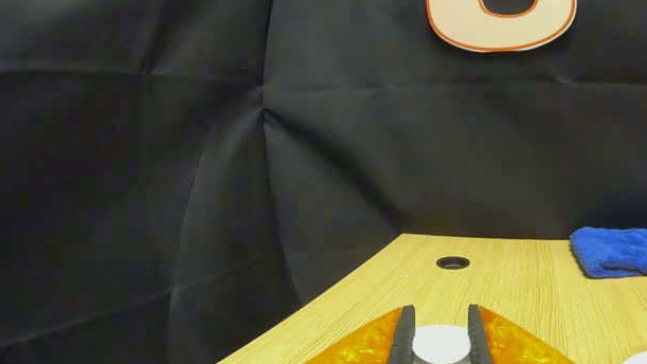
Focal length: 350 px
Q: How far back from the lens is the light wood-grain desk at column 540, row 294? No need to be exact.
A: Depth: 36 cm.
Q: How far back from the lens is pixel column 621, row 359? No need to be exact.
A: Depth: 18 cm.
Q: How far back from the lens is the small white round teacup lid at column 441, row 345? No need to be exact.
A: Depth: 10 cm.
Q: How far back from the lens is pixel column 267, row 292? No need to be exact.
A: Depth: 71 cm.
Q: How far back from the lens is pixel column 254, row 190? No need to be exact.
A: Depth: 69 cm.
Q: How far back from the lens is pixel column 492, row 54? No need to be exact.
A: Depth: 50 cm.
